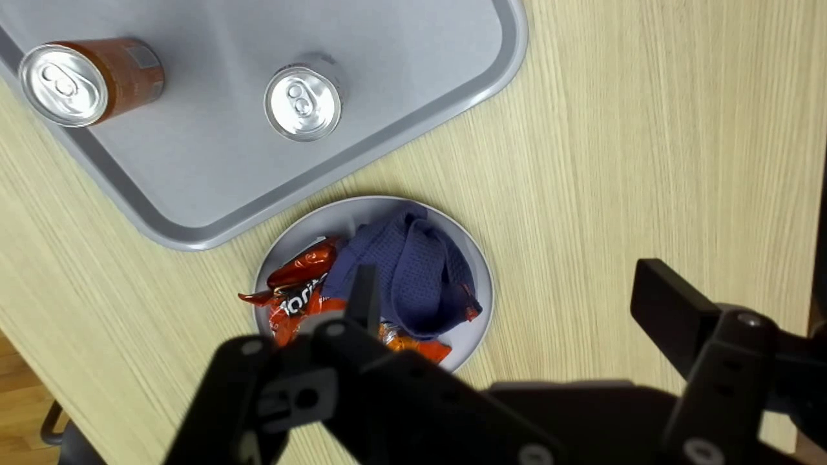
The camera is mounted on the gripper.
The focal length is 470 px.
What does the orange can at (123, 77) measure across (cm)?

About 5.7cm, judging by the image.

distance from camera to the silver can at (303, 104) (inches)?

It's about 13.3in away.

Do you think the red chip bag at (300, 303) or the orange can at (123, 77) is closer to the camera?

The orange can sits closer.

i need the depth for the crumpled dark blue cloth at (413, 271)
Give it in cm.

Estimated at 44.1cm.

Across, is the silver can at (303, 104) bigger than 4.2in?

no

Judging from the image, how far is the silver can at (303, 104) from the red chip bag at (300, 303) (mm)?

About 195mm, straight-line.

